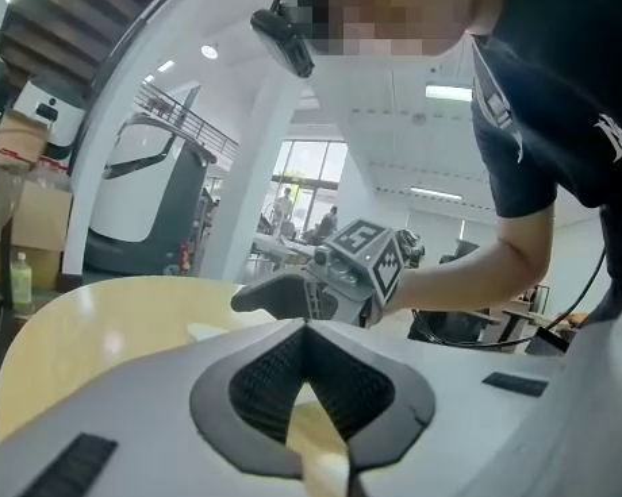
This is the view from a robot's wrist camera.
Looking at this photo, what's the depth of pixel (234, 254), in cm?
~133.0 cm

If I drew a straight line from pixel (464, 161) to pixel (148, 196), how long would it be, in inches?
~173.7 in

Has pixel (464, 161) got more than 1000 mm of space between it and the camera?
Yes

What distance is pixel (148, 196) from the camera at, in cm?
~106.4 cm

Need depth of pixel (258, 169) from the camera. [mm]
~1297 mm

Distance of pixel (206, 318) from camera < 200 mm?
No

